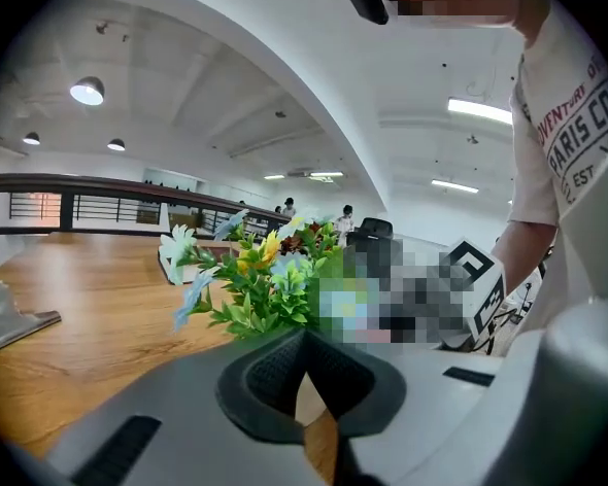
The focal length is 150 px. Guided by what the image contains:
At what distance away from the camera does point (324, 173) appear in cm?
477.7

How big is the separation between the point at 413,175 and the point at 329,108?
13.314 feet

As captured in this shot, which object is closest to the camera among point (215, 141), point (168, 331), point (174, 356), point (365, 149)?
point (174, 356)

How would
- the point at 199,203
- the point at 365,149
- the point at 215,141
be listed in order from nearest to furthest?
the point at 199,203, the point at 365,149, the point at 215,141

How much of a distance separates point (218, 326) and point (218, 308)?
0.170 ft

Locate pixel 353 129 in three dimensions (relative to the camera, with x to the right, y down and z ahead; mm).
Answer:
(670, -1553, 1806)

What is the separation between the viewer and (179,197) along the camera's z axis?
636 millimetres

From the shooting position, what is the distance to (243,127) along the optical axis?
376.7cm

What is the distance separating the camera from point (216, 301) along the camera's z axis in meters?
0.257

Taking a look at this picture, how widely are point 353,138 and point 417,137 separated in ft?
6.708

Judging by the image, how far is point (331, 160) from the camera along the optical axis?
15.133 ft

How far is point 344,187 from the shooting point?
5454mm

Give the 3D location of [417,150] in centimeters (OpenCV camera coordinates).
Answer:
(265.7, -220.5, 289.2)

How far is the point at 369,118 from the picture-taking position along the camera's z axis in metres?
2.214

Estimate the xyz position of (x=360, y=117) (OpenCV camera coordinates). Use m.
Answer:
(0.837, -1.903, 1.931)

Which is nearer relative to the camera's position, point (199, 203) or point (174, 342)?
point (174, 342)

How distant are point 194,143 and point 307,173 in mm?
4318

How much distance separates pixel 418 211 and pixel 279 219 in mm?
4918

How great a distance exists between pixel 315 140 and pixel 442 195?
13.594 feet

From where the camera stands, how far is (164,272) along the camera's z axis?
28.7 centimetres

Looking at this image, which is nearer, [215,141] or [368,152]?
[368,152]

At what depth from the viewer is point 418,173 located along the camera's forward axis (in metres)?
3.676
